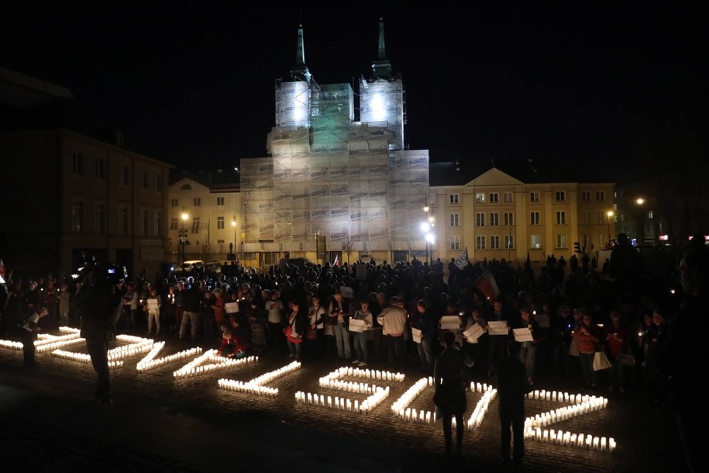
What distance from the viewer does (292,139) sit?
46.0m

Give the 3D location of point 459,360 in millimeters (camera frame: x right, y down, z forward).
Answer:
(1393, 1645, 6867)

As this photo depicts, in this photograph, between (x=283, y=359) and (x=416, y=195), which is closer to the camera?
(x=283, y=359)

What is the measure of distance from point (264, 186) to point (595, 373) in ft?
131

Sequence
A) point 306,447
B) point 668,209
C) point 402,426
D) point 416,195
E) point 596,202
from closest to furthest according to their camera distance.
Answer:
1. point 306,447
2. point 402,426
3. point 668,209
4. point 416,195
5. point 596,202

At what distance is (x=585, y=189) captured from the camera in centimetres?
6069

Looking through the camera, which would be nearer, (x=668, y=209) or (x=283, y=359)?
(x=283, y=359)

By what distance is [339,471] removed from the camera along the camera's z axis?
5.50m

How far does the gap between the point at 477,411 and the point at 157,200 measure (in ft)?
122

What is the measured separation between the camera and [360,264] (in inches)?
783

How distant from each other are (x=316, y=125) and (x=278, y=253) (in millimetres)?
12281

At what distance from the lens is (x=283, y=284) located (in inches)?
563

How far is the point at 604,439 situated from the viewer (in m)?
7.23

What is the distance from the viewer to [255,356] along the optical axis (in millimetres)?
13000

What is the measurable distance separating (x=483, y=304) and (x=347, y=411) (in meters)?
4.96

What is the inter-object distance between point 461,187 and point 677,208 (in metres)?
25.8

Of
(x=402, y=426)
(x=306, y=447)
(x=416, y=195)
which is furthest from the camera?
(x=416, y=195)

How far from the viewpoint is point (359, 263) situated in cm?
2075

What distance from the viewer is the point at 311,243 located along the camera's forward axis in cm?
4506

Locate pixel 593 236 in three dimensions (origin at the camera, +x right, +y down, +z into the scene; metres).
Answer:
(27.83, 0.05, 60.16)

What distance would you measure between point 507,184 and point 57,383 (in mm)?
56373

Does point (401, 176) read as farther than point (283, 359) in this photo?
Yes

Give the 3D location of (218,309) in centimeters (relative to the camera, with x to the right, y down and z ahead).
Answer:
(-371, 197, 1402)
